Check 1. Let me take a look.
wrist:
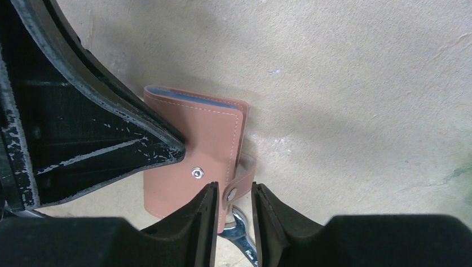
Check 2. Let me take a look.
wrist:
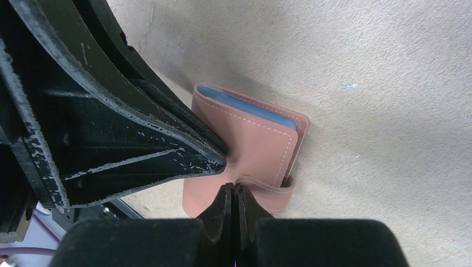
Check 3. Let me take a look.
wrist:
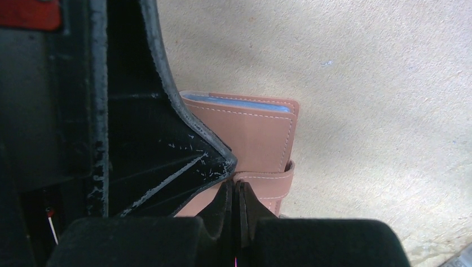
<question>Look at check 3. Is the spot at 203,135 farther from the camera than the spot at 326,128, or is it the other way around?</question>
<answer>The spot at 326,128, by depth.</answer>
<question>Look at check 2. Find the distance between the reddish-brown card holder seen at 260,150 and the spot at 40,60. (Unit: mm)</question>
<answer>Approximately 105 millimeters.</answer>
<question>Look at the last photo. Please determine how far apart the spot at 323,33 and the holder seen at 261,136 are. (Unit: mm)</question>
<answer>I get 63 millimeters.</answer>
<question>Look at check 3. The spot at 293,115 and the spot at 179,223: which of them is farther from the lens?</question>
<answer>The spot at 293,115 is further away.</answer>
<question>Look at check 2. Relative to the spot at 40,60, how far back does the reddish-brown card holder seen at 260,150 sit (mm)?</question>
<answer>It's 69 millimeters farther away.</answer>
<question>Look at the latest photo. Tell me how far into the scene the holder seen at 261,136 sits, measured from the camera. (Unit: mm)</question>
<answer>Maybe 122 millimeters.</answer>
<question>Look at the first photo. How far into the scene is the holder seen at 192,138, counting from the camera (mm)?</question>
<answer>168 millimeters.</answer>
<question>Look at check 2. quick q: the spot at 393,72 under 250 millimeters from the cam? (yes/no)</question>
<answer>Yes</answer>
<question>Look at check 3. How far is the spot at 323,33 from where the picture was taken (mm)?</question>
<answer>The depth is 126 millimeters.</answer>
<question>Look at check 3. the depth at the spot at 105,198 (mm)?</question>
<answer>It's 64 millimeters away.</answer>
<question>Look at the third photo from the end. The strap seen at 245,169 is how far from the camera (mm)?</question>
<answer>It's 193 millimeters away.</answer>
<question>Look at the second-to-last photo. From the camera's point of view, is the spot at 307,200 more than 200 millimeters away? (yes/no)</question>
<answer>No</answer>
